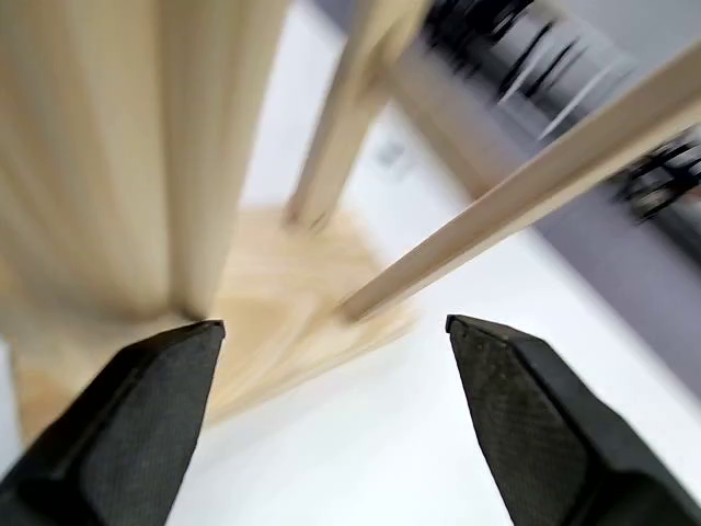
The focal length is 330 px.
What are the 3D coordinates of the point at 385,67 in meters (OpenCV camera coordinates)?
(0.020, -0.114, 0.172)

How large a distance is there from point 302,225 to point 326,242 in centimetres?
2.4

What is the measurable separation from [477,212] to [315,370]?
144mm

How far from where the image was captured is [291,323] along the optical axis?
21.8 centimetres

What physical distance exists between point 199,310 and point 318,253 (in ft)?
0.539

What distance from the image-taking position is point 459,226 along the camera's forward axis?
0.474 ft

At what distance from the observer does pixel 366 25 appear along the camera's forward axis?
0.526ft

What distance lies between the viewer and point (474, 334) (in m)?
0.086

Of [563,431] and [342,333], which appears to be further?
[342,333]

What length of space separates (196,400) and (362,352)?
6.58 inches

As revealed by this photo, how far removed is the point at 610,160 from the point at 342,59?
0.442 feet

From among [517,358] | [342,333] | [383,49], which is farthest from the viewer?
[342,333]

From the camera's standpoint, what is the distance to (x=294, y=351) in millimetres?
210

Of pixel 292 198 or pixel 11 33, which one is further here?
pixel 292 198

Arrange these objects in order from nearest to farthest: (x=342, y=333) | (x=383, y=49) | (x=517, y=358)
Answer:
(x=517, y=358) < (x=383, y=49) < (x=342, y=333)

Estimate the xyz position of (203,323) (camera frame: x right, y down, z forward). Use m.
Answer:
(-0.037, 0.009, 0.086)

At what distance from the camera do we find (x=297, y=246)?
0.256 meters

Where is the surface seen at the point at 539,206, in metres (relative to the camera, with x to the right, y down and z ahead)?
(0.071, -0.030, 0.121)

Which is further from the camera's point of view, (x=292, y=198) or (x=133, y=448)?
(x=292, y=198)

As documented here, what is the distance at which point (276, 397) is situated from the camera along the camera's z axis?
0.678 feet

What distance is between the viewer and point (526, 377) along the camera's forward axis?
64 mm

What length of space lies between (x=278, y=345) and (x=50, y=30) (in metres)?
0.178

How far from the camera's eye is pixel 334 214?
0.287 meters
